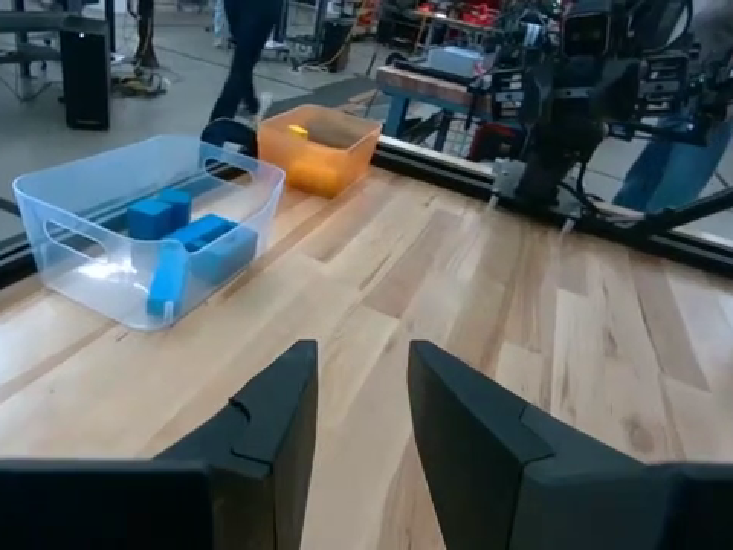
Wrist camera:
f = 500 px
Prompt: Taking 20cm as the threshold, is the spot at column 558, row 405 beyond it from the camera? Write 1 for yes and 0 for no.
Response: 1

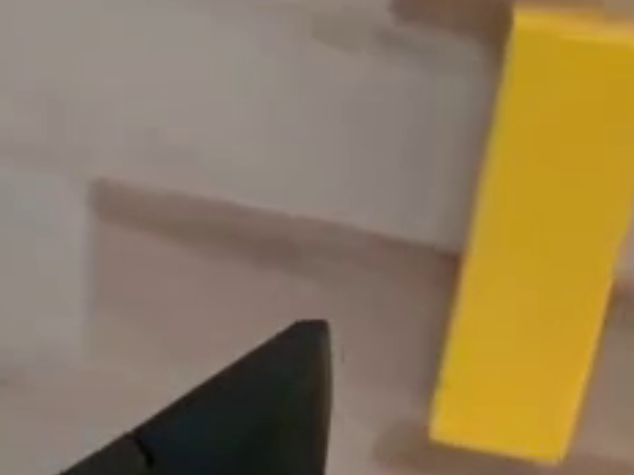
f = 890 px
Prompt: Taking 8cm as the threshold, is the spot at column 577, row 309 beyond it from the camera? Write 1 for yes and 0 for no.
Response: 1

